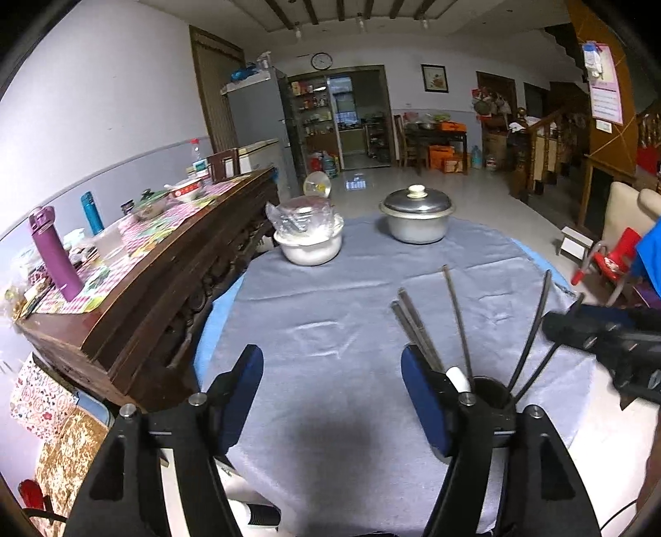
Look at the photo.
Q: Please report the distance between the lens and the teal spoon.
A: I can't answer that: there isn't a teal spoon in the photo.
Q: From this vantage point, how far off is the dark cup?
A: Its depth is about 210 millimeters.
